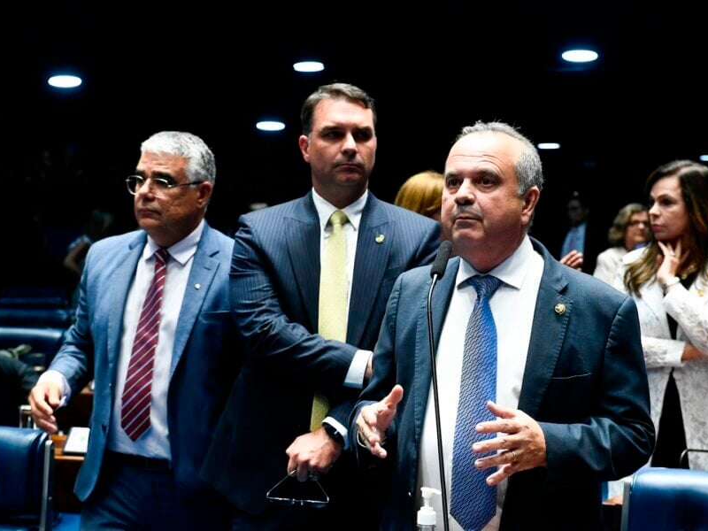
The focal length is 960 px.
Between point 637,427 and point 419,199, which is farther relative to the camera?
point 419,199

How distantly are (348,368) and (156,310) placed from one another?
741mm

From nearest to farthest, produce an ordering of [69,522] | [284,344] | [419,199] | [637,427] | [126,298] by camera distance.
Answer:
[637,427]
[284,344]
[126,298]
[419,199]
[69,522]

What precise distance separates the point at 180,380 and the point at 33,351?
8.23ft

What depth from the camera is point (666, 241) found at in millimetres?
3185

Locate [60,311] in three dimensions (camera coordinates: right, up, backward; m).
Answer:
(-1.92, -0.30, -6.27)

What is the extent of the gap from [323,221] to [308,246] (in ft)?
0.30

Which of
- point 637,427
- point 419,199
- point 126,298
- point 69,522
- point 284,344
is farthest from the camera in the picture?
point 69,522

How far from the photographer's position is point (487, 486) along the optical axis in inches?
70.7

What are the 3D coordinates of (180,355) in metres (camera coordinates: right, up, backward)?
(-0.49, -0.25, -2.71)

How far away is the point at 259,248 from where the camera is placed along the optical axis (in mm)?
2536

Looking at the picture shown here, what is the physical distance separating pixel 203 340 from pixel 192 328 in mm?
45

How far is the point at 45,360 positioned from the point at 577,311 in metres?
3.61

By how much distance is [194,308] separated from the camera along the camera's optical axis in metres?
2.77

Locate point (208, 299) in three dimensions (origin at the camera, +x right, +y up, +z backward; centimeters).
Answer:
(-42, -10, -279)

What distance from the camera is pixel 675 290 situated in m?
2.98

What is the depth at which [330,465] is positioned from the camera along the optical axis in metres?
2.20

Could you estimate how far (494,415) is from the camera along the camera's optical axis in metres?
1.76

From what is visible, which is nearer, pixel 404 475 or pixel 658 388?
pixel 404 475

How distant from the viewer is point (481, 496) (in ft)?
5.89

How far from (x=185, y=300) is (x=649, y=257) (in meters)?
1.55

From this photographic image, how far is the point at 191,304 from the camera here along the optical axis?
2.77m

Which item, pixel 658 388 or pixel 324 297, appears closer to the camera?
pixel 324 297
